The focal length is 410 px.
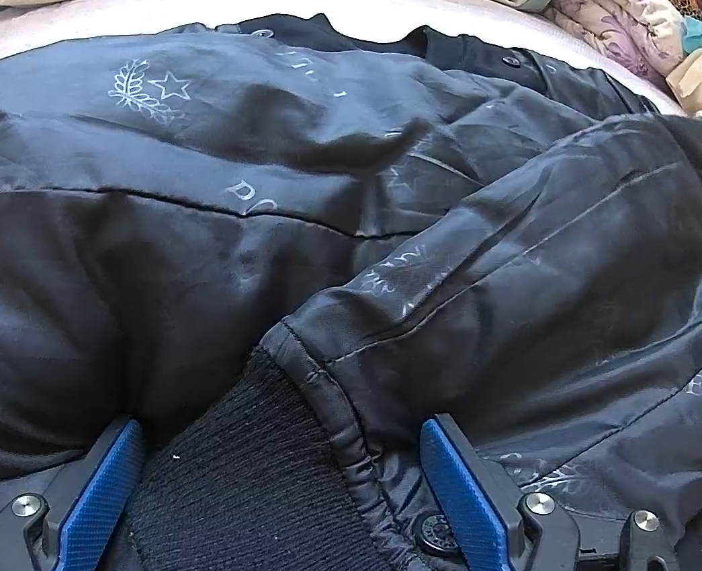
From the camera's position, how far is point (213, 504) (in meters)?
0.08

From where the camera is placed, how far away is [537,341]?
11.9 cm

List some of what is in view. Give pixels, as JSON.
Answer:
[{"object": "dark shiny jacket", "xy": [170, 206]}]

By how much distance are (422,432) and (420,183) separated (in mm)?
81

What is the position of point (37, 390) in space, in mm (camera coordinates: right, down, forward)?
(-81, 27, 82)

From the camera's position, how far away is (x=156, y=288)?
98 millimetres

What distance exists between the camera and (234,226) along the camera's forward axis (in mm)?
107

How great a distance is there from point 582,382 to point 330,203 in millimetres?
104

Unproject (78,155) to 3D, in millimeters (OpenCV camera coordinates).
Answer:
(-74, -38, 92)

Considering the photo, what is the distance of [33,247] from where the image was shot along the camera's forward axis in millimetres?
83

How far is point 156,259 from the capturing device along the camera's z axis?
9.7 centimetres

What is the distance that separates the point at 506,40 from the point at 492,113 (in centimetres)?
34.8

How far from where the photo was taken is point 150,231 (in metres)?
0.10

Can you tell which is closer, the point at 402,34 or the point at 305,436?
the point at 305,436

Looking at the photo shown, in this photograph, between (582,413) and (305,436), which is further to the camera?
(582,413)

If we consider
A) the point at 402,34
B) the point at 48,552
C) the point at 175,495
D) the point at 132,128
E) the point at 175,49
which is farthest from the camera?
the point at 402,34

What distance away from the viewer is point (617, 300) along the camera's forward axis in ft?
0.42

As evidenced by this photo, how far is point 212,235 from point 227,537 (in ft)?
0.25
